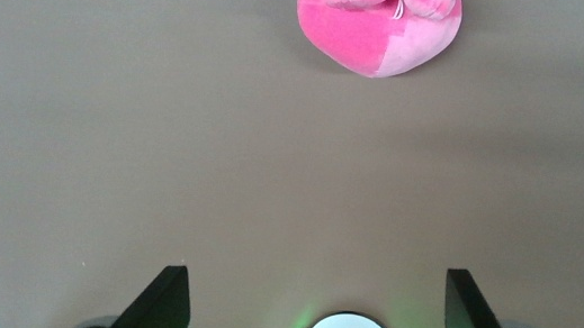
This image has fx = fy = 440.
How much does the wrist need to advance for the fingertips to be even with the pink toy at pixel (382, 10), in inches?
I'd say 10 inches.
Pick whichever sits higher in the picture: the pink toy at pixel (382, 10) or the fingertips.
In the picture, the pink toy at pixel (382, 10) appears higher than the fingertips.
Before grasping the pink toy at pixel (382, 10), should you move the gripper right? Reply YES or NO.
YES
